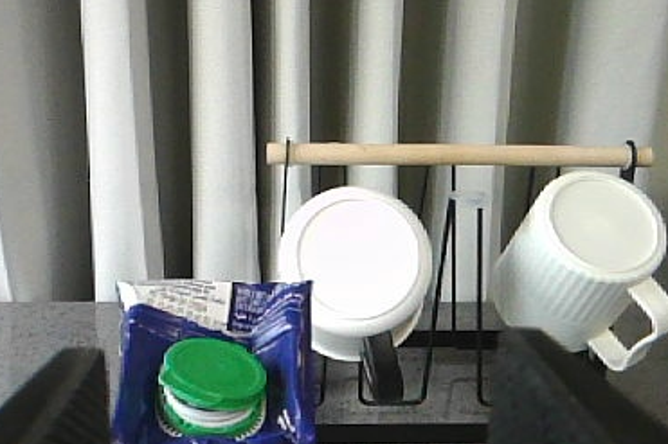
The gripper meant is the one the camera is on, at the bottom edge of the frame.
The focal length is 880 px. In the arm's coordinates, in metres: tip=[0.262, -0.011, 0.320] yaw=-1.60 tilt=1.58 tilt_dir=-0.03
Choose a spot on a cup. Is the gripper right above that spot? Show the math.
Cup: at (582, 257)
Spot straight below the gripper: below the image
Gap right in the image ~ 0.157 m
Gap up in the image ~ 0.345 m
Image right, in the arm's axes = (cos(yaw), sin(yaw)) = (cos(-1.60), sin(-1.60)) = (-0.029, -1.000)
Image up, in the arm's axes = (-sin(yaw), cos(yaw)) = (1.000, -0.029)
Move = gap right * image right + gap up * image up = 0.157 * (-0.029, -1.000) + 0.345 * (1.000, -0.029) = (0.340, -0.167) m
Goal = tip + move = (0.262, -0.011) + (0.340, -0.167) = (0.602, -0.178) m
Length of the move = sqrt(0.340**2 + (-0.167)**2) = 0.379 m
Lined up (within 0.02 m)? 0.379 >= 0.02, so no
